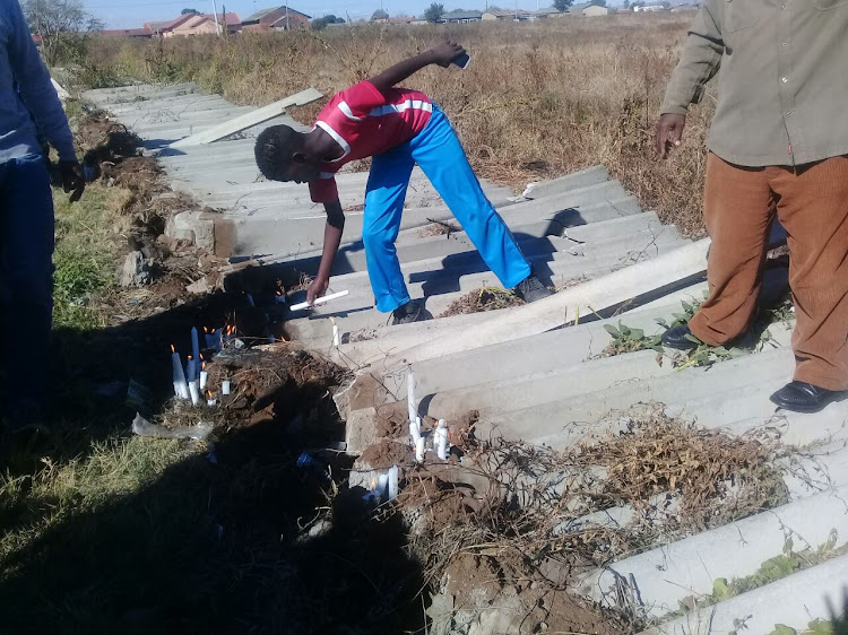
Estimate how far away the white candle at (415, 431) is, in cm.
304.1
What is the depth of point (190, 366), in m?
4.13
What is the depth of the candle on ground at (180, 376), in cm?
396.3
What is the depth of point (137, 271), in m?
5.39
